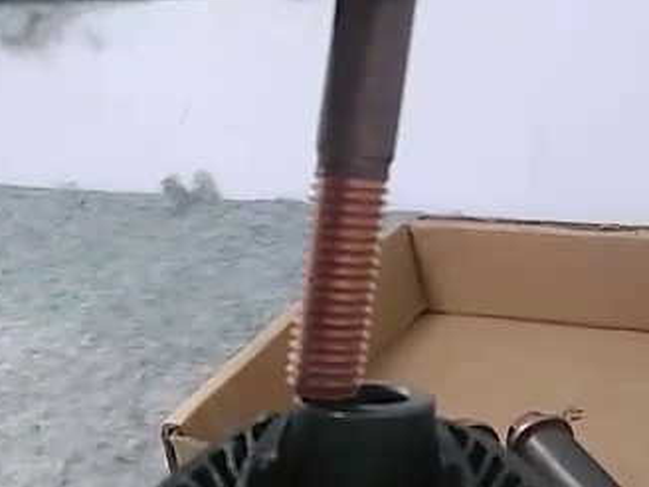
1. What's the distance from my viewpoint to pixel 598,155?
41.9 centimeters
2. Is pixel 414,74 nearer to the camera than pixel 428,357, or the other way round?
pixel 428,357
3. How far from the camera would you say pixel 582,111 is?
41.4 centimeters
4. nearer the camera? pixel 224,218 or pixel 60,456
pixel 60,456
5. Does pixel 404,375 sit beyond the 20 centimeters mark from the camera? True or false?
true
6. In three-dimensional space, how far apart are pixel 60,456 and pixel 428,357?
12.6 centimeters
7. Compute the norm of the vector from pixel 582,111 to pixel 598,155.
2.3 centimeters
